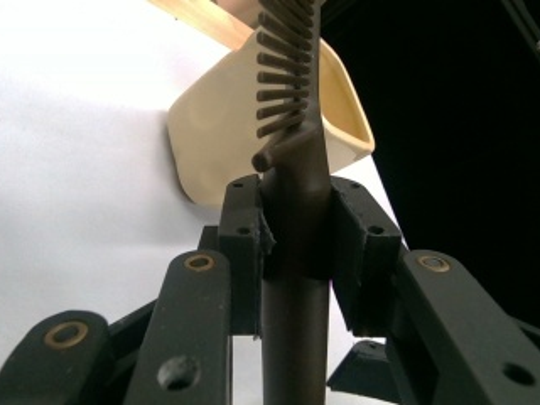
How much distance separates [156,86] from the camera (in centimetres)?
27.1

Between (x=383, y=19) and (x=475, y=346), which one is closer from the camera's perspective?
(x=475, y=346)

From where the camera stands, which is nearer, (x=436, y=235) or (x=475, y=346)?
(x=475, y=346)

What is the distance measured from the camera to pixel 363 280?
3.09 inches

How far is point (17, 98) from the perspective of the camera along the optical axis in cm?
18.3

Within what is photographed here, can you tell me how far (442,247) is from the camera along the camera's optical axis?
1185 mm

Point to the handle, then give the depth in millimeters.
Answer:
(294, 279), 90 millimeters

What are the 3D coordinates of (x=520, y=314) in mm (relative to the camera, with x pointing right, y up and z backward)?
(701, -314, -1047)

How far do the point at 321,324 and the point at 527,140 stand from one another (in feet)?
4.030

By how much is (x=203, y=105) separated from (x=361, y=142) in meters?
0.100

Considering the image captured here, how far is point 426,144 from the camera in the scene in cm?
124.2

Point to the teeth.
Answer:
[282, 70]

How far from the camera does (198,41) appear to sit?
0.345 meters

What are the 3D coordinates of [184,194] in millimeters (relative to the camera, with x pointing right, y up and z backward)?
(-59, 5, -250)

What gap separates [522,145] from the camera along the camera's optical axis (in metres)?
1.075

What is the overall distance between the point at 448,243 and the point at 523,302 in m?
0.248

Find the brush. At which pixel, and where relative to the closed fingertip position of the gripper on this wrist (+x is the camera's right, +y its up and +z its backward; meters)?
[296, 184], offset (0.001, 0.007, 0.018)

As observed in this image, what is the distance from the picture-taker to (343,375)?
0.149 meters

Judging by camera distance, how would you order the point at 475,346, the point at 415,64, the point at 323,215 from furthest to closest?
the point at 415,64, the point at 323,215, the point at 475,346

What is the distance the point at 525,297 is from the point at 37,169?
1.231 meters
